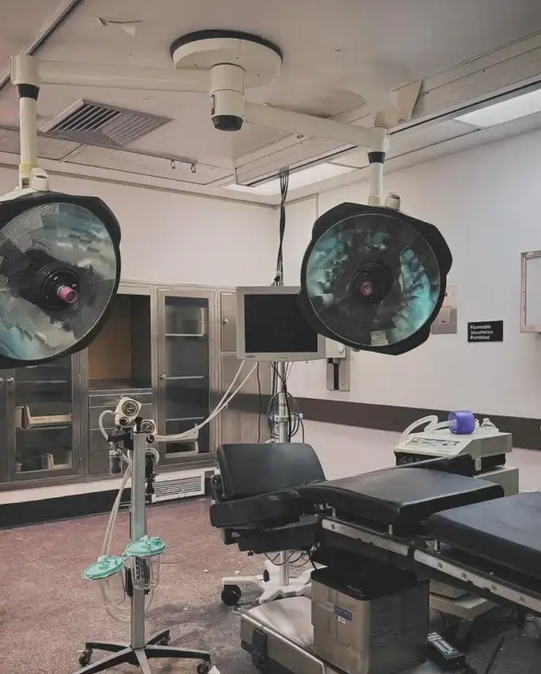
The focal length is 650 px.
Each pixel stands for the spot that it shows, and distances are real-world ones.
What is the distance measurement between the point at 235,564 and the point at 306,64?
9.31 feet

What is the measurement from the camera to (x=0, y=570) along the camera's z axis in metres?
3.94

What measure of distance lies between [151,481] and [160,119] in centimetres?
211

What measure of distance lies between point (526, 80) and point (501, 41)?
29 cm

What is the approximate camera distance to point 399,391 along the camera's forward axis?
4.74m

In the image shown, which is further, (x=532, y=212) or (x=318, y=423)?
(x=318, y=423)

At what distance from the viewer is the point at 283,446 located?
324 centimetres

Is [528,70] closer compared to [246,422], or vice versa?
[528,70]

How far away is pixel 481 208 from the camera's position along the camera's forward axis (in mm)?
4179

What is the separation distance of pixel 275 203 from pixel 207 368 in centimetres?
169

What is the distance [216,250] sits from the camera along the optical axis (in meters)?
5.88

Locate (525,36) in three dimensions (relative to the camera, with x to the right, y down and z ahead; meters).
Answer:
(1.06, -1.24, 2.69)

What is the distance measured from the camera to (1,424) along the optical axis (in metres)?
4.74

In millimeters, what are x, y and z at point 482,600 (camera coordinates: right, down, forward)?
(975, 1213, 2859)

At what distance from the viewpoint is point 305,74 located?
3.12m

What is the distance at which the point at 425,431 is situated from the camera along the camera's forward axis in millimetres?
3245

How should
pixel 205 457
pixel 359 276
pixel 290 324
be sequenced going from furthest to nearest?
pixel 205 457 > pixel 290 324 > pixel 359 276

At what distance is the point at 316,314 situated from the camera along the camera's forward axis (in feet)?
6.41

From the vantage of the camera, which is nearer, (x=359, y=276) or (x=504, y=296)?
(x=359, y=276)

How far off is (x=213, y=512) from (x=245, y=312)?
1217 mm

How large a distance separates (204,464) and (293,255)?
204 centimetres

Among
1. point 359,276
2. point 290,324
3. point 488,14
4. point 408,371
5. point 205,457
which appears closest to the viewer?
point 359,276

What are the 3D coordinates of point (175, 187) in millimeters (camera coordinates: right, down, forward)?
(-785, -1238, 5535)
